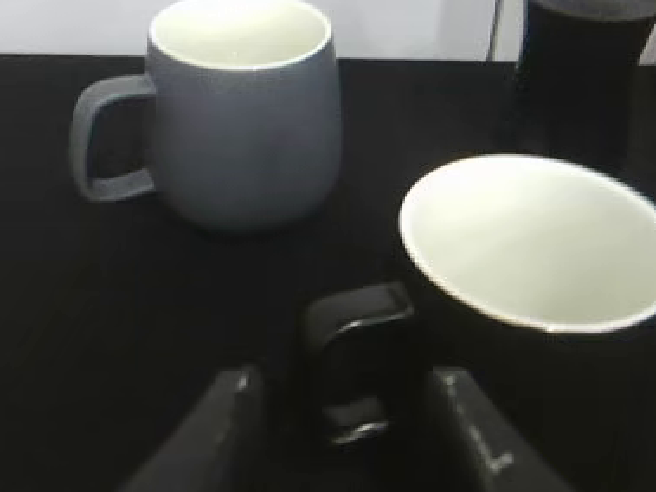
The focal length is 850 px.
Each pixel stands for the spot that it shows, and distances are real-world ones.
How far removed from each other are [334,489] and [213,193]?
0.137 m

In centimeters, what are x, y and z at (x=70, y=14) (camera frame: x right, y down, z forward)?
(-15.2, -13.7, 49.8)

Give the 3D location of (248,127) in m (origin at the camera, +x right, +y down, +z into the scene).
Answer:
(-0.032, -0.047, 0.334)

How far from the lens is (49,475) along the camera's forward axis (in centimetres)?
26.6

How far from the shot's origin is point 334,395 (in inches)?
10.65

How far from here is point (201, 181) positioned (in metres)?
0.348

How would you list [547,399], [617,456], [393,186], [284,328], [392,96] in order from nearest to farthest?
[547,399] → [617,456] → [284,328] → [393,186] → [392,96]

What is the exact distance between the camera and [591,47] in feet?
1.141

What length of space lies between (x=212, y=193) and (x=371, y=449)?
0.424 ft

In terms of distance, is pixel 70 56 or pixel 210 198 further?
pixel 70 56

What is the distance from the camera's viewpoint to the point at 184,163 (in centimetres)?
34.7

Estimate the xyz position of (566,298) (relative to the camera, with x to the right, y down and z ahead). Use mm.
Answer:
(76, 17, 274)

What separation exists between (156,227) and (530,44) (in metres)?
0.179

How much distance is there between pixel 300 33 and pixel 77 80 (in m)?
0.165

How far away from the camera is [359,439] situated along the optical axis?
0.919 ft

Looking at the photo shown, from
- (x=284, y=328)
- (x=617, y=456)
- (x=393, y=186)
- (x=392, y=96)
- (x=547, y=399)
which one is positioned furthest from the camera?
(x=392, y=96)

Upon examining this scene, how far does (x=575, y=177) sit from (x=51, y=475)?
0.186 meters

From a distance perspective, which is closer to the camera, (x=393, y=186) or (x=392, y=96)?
(x=393, y=186)

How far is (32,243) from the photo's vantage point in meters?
0.357

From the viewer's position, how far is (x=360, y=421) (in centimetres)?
27.9

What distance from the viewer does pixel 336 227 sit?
375mm

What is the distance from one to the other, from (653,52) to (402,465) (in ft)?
1.165
